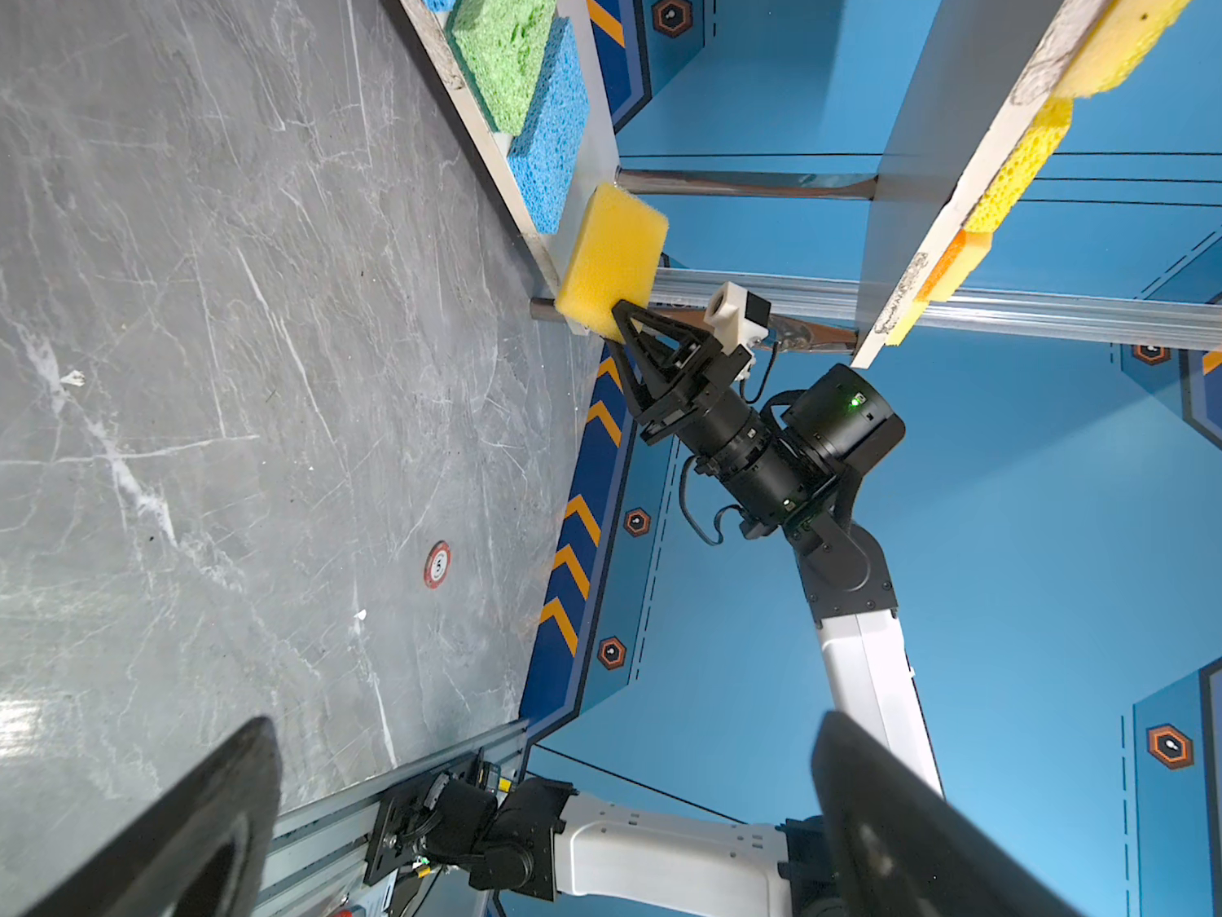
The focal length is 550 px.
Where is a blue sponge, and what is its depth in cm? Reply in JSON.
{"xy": [544, 152], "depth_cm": 39.5}
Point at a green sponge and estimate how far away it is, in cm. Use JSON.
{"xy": [500, 23], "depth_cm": 30.5}
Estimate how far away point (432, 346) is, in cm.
44.1
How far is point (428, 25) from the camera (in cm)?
28.6
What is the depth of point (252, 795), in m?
0.084
